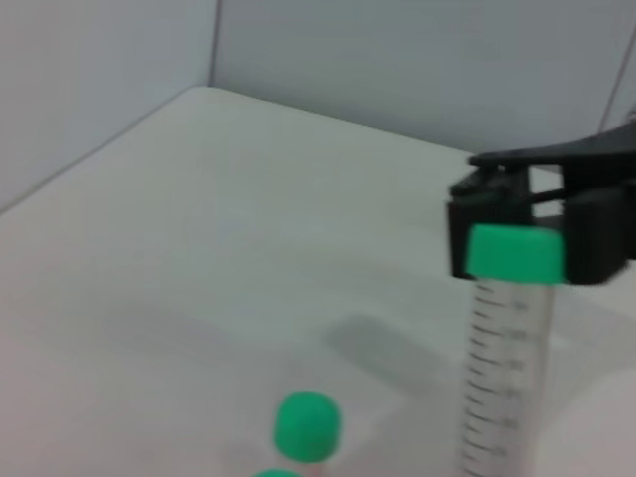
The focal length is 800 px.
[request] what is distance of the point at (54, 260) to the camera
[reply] roughly 19.1 inches
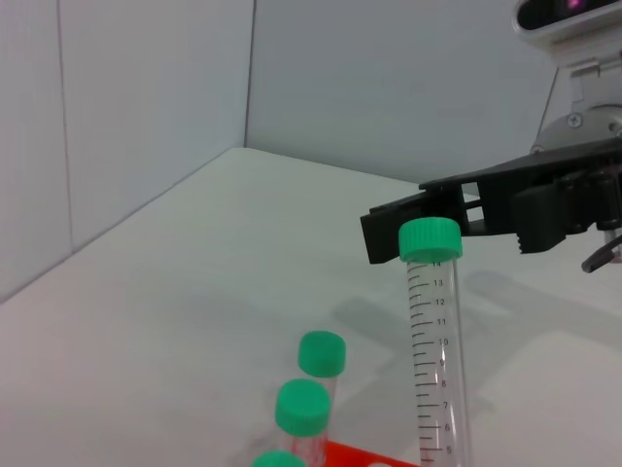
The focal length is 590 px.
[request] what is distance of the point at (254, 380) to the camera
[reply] roughly 15.8 inches
